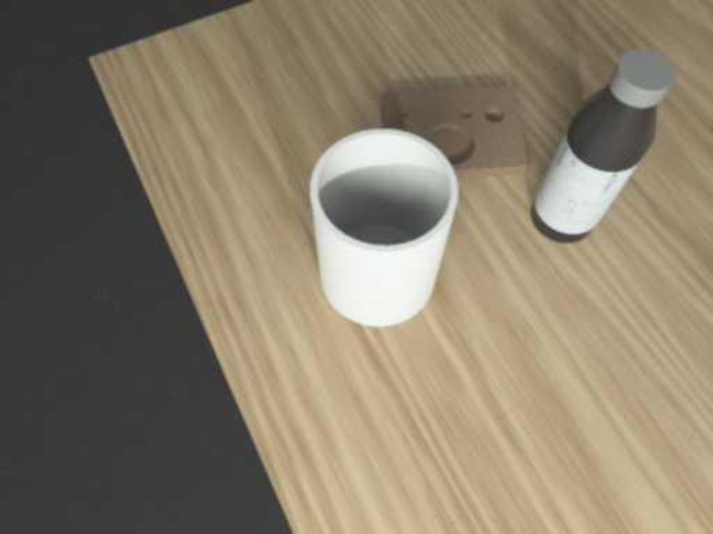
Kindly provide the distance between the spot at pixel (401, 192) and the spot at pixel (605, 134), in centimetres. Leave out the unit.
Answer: 12.9
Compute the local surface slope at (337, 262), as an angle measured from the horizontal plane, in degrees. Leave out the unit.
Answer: 90
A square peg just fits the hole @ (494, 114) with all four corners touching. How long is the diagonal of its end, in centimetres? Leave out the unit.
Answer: 1.6
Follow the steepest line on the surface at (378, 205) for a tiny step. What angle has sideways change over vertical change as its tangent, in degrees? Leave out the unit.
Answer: 0
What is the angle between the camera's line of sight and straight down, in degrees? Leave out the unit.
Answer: 27
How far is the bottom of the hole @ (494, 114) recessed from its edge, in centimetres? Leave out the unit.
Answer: 0.9
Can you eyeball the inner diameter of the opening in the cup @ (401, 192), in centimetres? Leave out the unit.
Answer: 7.5
